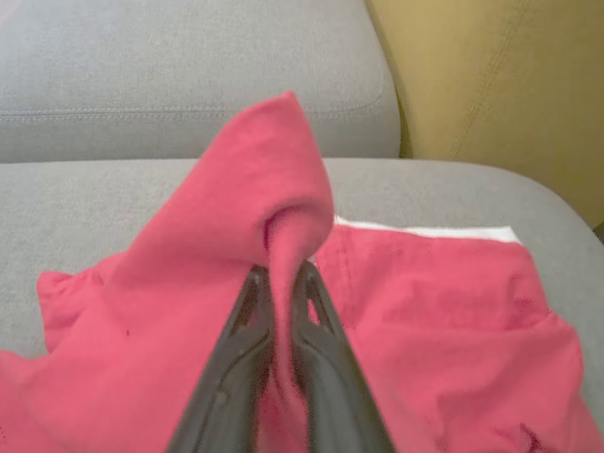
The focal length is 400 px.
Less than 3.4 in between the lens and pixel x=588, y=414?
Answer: nope
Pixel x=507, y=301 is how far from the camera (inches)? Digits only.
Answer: 8.9
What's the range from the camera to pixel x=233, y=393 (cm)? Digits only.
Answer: 6.6
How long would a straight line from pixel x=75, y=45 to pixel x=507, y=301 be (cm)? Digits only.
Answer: 52.9
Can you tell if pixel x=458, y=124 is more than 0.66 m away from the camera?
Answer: nope
